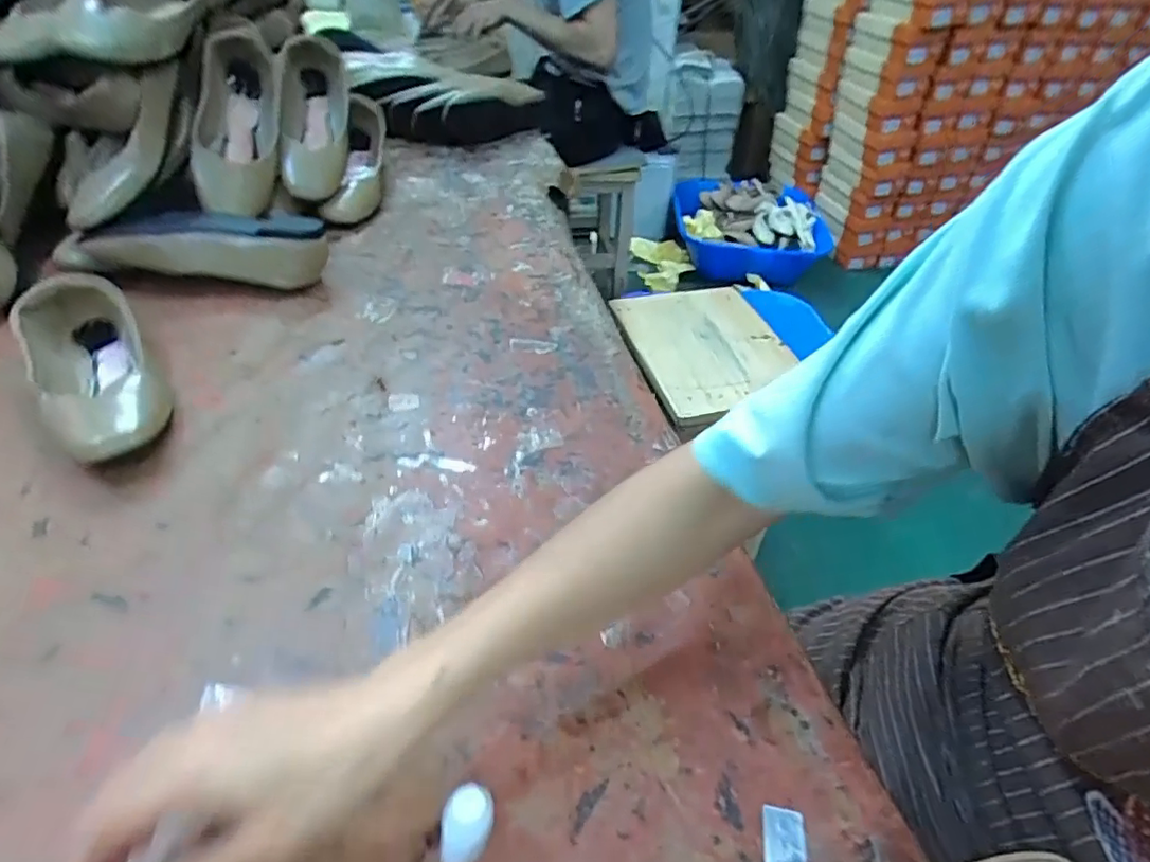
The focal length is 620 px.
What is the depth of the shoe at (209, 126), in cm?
74.9
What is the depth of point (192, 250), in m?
0.653
